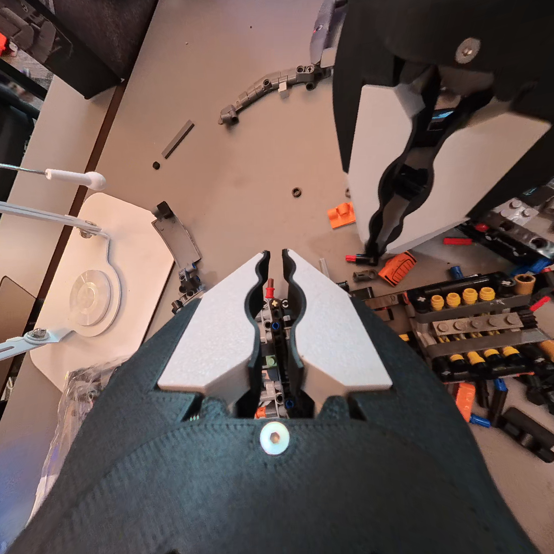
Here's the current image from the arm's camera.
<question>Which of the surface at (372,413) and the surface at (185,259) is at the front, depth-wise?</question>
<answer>The surface at (372,413).</answer>
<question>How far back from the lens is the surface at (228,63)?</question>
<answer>0.243m.</answer>
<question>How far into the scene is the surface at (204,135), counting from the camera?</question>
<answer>0.243m.</answer>
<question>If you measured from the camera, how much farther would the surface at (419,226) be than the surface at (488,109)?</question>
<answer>0.039m.</answer>
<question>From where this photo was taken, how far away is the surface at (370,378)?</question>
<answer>0.065m.</answer>
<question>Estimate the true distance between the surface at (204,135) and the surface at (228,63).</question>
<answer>0.079m.</answer>
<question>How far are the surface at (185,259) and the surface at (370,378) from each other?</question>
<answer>0.203m.</answer>
